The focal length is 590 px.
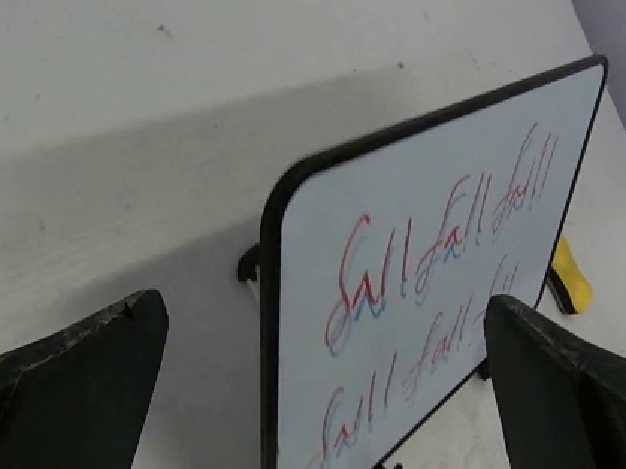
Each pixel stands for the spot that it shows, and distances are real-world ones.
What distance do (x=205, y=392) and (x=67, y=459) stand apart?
21.6cm

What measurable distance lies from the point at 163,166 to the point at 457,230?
166 millimetres

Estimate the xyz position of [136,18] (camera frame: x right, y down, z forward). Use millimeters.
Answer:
(-102, -126, 348)

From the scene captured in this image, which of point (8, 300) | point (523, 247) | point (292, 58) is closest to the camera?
point (8, 300)

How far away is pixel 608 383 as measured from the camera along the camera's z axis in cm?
8.4

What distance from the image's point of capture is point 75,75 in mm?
316

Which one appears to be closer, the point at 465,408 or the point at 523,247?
the point at 523,247

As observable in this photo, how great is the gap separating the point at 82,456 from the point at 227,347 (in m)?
0.22

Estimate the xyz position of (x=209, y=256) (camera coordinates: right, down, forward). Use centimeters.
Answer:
(-5.8, 1.2, 33.6)

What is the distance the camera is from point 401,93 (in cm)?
47.7

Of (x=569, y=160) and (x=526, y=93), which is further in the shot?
(x=569, y=160)

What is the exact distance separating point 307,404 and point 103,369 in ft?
0.47

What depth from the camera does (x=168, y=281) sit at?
0.32 metres

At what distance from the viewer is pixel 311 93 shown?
416 mm

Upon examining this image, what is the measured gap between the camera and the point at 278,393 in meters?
0.23

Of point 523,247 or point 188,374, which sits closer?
point 188,374

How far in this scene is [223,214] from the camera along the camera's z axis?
0.35 meters

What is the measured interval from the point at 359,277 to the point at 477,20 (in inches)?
17.14

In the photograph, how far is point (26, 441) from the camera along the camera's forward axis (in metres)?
0.09

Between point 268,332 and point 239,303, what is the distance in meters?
0.13

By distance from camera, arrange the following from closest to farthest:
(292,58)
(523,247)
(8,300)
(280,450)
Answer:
(280,450) < (8,300) < (523,247) < (292,58)

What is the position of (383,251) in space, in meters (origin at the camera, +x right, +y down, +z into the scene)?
(0.030, 0.007, 0.246)

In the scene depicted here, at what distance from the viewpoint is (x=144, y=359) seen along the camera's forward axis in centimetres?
14.0
